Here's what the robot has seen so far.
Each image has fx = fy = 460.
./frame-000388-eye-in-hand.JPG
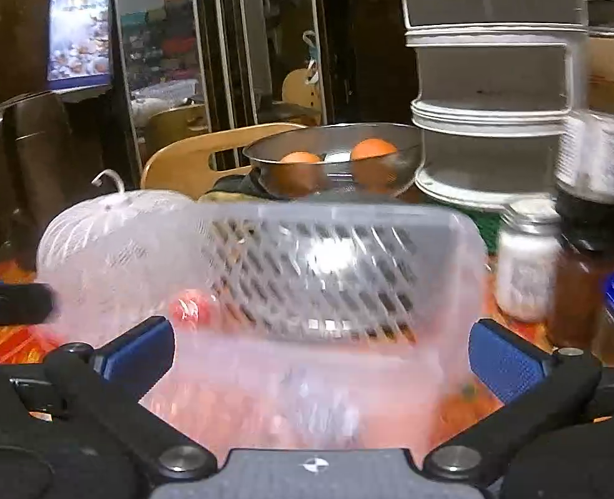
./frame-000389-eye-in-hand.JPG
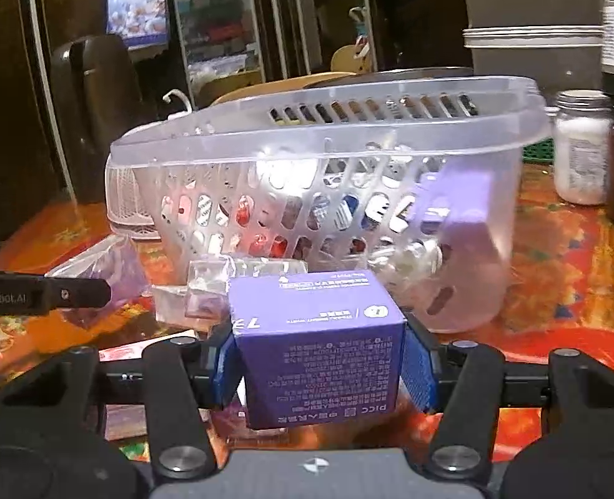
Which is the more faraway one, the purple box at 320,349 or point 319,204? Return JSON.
{"result": "point 319,204"}
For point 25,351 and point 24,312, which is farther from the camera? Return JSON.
{"result": "point 25,351"}
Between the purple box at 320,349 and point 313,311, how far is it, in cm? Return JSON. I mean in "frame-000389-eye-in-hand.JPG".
{"result_cm": 1.1}
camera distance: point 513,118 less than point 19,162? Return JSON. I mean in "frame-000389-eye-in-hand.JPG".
{"result": true}
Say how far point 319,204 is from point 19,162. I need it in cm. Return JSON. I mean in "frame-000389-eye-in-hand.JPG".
{"result_cm": 118.7}
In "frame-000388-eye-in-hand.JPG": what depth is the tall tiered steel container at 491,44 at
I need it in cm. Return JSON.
{"result_cm": 43.1}
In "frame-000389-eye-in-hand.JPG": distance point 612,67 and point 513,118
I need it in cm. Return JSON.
{"result_cm": 24.7}
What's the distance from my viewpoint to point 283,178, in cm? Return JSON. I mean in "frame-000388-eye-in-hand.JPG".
{"result_cm": 66.4}
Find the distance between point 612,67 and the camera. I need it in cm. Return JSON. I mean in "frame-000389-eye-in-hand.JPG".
{"result_cm": 32.4}
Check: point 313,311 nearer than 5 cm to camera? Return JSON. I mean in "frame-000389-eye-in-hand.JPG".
{"result": false}
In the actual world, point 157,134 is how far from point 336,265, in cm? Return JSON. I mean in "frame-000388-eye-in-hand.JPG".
{"result_cm": 93.0}
